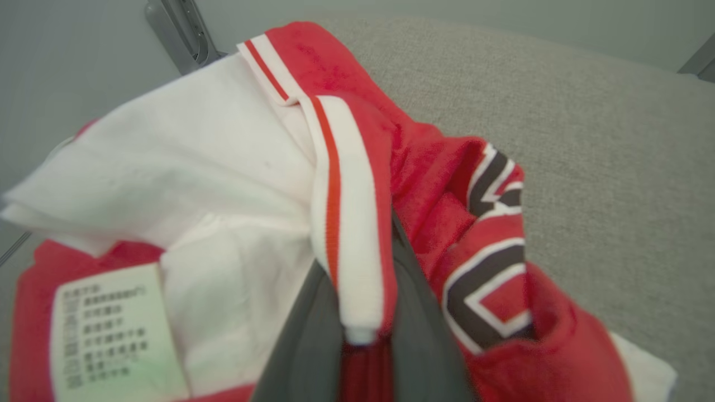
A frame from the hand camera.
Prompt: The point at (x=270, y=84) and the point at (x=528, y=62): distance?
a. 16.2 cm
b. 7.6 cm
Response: a. 16.2 cm

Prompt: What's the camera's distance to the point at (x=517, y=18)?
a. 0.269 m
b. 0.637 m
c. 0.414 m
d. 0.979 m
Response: c. 0.414 m

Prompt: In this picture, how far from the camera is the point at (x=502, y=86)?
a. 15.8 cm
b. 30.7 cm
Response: a. 15.8 cm

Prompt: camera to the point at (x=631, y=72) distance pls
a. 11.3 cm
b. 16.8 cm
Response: b. 16.8 cm

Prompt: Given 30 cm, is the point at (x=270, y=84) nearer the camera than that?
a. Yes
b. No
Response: a. Yes

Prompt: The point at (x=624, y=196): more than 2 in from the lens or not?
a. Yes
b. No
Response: a. Yes

